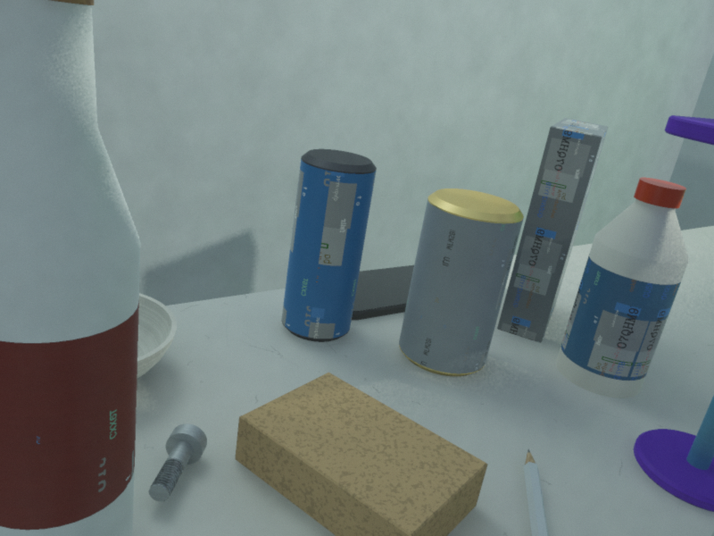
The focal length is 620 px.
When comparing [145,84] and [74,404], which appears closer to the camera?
[74,404]

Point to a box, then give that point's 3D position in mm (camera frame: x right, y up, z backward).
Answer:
(551, 226), at (152, 32, -485)

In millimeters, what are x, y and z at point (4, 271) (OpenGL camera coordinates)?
(-103, -1, -182)

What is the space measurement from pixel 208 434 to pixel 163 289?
44.5 centimetres

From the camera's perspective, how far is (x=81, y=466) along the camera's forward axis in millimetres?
217

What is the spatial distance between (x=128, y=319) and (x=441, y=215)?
0.24 meters

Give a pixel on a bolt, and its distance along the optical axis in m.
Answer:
(180,456), 0.303 m

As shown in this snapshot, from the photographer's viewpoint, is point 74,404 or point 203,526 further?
point 203,526

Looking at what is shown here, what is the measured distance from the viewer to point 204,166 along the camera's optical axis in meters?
0.73

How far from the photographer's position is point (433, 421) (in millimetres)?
388

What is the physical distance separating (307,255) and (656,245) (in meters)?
0.23

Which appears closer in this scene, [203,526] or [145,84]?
[203,526]

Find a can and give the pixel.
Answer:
(459, 280)

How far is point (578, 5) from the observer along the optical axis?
1.01 m

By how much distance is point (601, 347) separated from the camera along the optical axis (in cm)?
44.0

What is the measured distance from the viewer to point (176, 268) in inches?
29.71

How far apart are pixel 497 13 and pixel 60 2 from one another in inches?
33.25

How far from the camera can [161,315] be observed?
40.2 cm

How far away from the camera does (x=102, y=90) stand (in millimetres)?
628

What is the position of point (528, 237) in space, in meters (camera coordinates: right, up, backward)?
(0.137, 0.025, -0.495)
